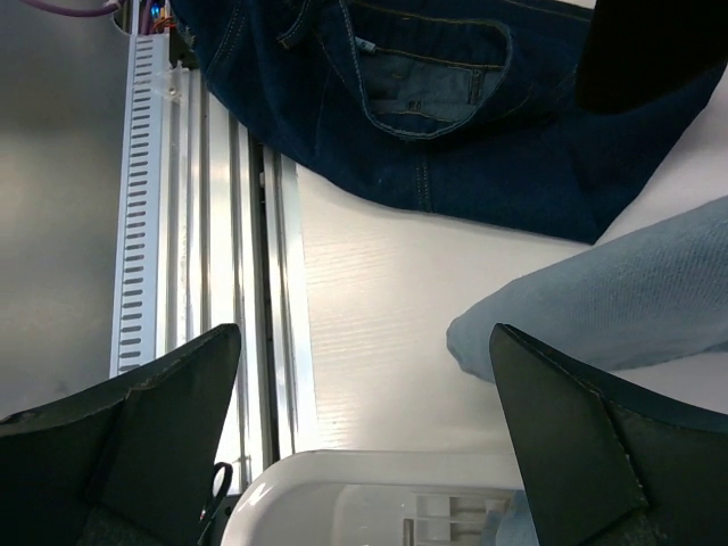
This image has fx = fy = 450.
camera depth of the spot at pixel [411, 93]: 0.404 m
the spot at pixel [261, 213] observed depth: 0.410 m
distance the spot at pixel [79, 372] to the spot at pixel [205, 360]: 0.335 m
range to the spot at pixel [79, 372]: 0.378 m
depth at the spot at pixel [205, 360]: 0.119 m
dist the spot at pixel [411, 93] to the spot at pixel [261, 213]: 0.175 m
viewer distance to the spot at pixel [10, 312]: 0.399 m
